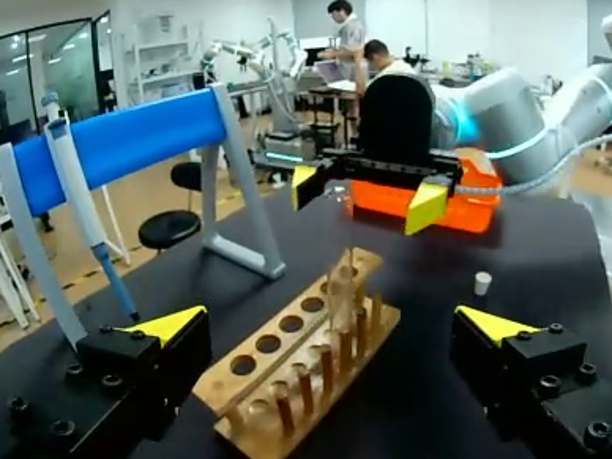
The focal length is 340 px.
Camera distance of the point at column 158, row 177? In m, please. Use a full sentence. The depth of the point at column 158, row 177 is 3.254 meters.
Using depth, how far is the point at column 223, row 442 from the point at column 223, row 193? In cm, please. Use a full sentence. The distance from the point at column 223, row 442 to the point at column 223, row 193 is 258.4 centimeters.
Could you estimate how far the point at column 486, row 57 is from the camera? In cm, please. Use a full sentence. The z-distance from the camera to the point at column 486, row 57 is 393.7 centimeters.
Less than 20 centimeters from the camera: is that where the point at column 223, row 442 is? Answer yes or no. No
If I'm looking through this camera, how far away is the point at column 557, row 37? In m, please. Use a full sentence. From the viewpoint of this photo, the point at column 557, row 37 is 3.247 meters away.
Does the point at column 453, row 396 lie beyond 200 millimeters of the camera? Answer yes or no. Yes
